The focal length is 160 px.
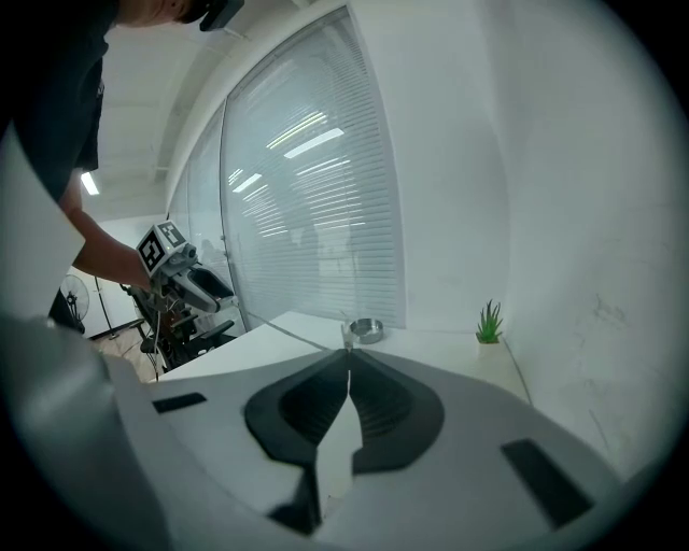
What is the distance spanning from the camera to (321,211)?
56.1cm

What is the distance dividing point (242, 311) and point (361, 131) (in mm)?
1207

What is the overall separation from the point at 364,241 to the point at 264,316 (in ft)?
2.470

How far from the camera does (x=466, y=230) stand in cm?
35.0

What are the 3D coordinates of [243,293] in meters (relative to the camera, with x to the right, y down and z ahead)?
(-0.666, 0.145, 0.932)

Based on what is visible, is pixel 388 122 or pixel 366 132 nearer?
pixel 388 122

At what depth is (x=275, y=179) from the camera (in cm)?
62.5

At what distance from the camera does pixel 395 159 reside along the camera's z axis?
15.47 inches

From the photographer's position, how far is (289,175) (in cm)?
59.0

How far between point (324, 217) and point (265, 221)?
1.119 feet

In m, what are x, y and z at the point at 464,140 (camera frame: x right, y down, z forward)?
(0.297, -0.333, 0.293)

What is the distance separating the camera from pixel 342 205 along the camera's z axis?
1.700ft

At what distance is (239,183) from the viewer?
29.51 inches

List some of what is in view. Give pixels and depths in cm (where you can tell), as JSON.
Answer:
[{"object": "tiny potted plant", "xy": [490, 322], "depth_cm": 27.7}, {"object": "small metal bowl", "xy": [366, 330]}]

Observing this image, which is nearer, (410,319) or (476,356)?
(476,356)

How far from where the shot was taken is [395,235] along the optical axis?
454 millimetres

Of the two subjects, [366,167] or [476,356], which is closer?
[476,356]

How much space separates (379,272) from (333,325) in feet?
0.832
